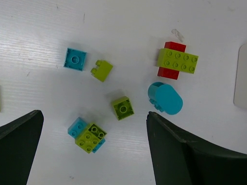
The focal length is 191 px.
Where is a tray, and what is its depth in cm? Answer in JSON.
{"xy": [246, 75], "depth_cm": 36.0}
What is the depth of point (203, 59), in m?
0.37
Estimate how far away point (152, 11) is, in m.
0.33
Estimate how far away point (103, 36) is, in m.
0.33
